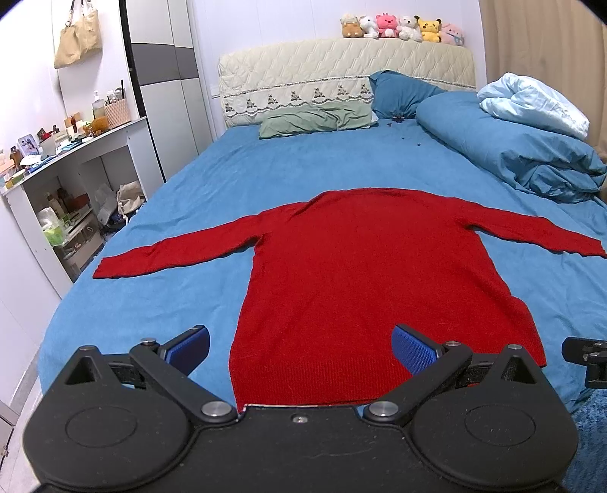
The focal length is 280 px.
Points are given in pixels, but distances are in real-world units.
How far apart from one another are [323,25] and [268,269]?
2011 millimetres

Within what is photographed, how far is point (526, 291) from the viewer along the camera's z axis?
36.8 centimetres

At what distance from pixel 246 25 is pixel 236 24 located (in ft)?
0.26

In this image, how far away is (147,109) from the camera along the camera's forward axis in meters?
1.19

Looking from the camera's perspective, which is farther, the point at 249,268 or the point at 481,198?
the point at 481,198

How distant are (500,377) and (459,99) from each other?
1.46 meters

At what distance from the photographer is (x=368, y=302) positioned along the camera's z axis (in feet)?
1.31

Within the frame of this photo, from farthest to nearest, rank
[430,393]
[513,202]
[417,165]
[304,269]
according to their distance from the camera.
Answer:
[417,165], [513,202], [304,269], [430,393]

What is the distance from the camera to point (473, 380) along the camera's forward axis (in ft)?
0.28

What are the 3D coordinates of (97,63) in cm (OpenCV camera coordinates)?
(-110.2, -109.8, 96.6)

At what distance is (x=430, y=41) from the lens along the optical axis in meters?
1.39

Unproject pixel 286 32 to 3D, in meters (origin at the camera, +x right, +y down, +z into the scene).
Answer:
(-0.087, -1.692, 1.569)

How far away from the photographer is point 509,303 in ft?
1.10

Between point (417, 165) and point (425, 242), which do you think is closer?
point (425, 242)

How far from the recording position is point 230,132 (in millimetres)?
1717

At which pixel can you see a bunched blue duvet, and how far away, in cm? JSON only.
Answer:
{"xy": [513, 156], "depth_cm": 62.2}

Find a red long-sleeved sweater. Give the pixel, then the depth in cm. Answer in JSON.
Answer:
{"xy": [364, 273], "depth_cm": 45.4}

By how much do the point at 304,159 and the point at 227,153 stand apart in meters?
0.44

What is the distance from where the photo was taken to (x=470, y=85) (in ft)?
4.89

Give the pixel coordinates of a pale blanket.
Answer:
(531,102)
